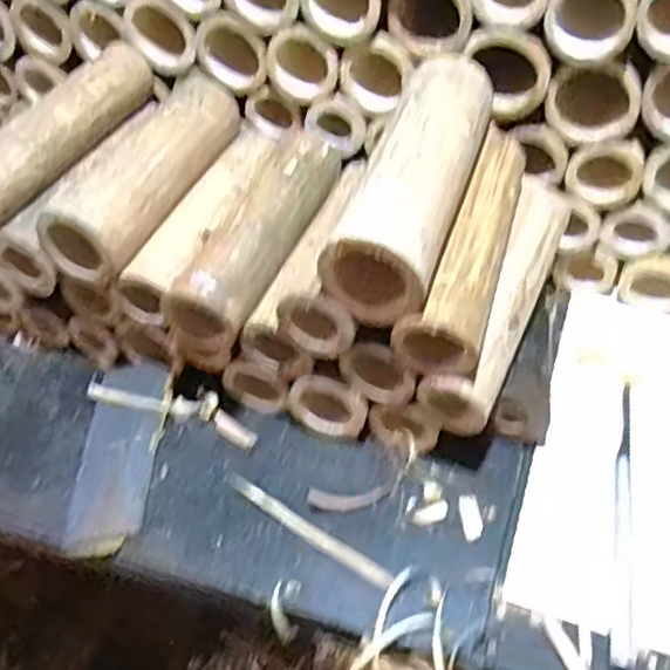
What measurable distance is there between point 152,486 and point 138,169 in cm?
20.9

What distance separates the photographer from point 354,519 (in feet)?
1.430

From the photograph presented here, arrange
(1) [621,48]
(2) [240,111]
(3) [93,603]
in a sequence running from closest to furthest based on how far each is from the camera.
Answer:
1. (1) [621,48]
2. (2) [240,111]
3. (3) [93,603]

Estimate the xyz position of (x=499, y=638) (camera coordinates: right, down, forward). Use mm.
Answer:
(90, 166, 390)

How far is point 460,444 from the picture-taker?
0.469 metres

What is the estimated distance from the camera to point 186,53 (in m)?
0.533

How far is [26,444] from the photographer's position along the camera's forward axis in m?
0.493

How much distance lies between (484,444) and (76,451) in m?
0.275

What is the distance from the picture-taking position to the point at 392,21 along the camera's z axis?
0.462m

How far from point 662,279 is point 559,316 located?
0.078 m

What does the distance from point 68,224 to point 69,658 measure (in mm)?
755

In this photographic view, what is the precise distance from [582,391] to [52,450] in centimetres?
38.0

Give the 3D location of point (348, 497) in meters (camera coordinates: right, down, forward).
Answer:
(0.008, 0.101, 0.444)

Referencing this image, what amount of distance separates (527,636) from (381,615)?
81mm

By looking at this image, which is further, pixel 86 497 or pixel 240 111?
pixel 240 111

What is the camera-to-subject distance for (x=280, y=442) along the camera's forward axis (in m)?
0.483

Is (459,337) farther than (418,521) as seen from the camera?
No

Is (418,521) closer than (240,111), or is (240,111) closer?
(418,521)

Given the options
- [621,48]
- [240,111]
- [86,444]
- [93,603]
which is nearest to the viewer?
[621,48]

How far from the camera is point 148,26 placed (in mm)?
536

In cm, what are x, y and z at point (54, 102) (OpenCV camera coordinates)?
(-19.4, -16.1, 49.2)

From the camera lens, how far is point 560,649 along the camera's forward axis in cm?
38.3

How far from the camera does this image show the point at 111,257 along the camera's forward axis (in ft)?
1.473
